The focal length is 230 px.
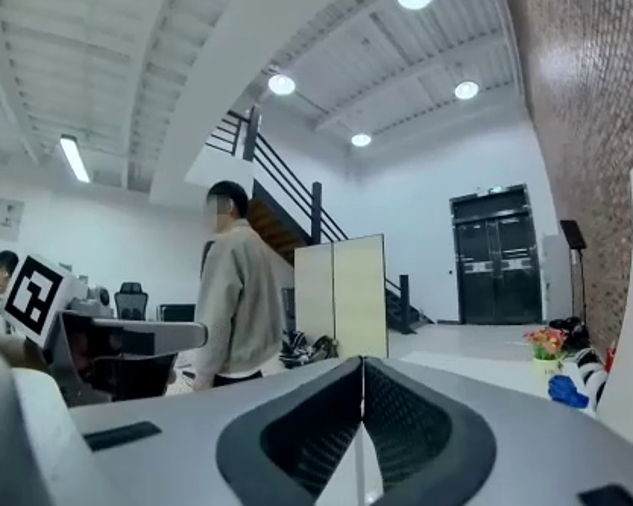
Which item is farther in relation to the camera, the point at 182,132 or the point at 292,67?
the point at 292,67

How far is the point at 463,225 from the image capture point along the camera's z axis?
4.862 meters

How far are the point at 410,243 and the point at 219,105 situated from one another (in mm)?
5457

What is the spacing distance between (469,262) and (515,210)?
65.60 inches

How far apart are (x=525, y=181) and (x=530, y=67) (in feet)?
8.450

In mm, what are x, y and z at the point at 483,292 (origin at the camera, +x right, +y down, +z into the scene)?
(3879, 974, 4425)

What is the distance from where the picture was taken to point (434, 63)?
142.19 inches

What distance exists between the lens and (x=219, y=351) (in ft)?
2.950

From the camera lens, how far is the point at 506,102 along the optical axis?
3887 mm

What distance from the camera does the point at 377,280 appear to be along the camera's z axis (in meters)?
2.958

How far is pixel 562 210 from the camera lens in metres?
2.622

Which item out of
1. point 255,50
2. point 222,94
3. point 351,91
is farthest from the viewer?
point 351,91

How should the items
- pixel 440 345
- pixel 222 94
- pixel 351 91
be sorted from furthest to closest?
pixel 351 91 → pixel 440 345 → pixel 222 94

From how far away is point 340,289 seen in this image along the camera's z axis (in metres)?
3.393

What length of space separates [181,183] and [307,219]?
2.783 meters

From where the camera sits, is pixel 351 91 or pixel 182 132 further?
pixel 351 91

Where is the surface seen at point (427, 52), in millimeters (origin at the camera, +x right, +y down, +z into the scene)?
(2203, -4439, 3599)

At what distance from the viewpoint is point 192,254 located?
166.65 inches

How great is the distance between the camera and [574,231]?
1607 mm

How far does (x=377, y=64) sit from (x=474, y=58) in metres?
2.276

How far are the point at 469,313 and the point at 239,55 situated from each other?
6078 mm

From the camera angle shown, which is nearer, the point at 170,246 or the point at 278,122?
the point at 170,246

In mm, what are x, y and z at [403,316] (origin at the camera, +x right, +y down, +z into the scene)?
(1839, 1409, 4610)
